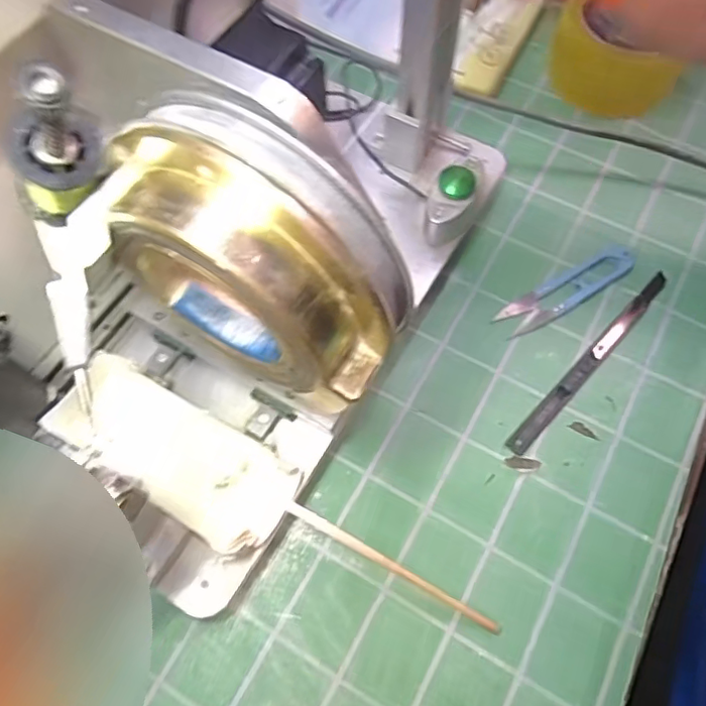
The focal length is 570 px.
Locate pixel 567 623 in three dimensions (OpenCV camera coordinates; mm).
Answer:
(111, 140, 293)

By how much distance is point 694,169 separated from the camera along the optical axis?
0.402m

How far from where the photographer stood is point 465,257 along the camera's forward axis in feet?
1.271

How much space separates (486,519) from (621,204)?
0.808 ft

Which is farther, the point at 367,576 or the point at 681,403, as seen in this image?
the point at 681,403

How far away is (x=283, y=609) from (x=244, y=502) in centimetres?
6.1

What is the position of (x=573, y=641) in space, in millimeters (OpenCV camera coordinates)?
(113, 148, 290)

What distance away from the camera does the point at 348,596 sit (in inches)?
11.84

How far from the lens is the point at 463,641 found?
0.290 metres

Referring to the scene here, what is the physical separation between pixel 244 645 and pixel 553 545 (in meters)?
0.172

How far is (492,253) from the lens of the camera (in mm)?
389

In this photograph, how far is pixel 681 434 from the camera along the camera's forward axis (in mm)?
333

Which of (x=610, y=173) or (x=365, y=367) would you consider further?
(x=610, y=173)

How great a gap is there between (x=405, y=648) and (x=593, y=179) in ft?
1.110

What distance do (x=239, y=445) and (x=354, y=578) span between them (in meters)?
0.095

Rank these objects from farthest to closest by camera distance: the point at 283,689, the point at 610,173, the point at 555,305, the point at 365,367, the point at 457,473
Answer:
the point at 610,173 → the point at 555,305 → the point at 457,473 → the point at 283,689 → the point at 365,367

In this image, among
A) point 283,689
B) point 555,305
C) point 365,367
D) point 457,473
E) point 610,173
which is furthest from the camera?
point 610,173

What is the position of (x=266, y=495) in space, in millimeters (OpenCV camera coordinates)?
(-45, 74, 296)

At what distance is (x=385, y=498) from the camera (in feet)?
1.055

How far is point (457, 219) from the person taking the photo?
35.5 centimetres

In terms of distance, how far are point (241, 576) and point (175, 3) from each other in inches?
11.45

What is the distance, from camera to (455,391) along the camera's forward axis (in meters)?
0.347
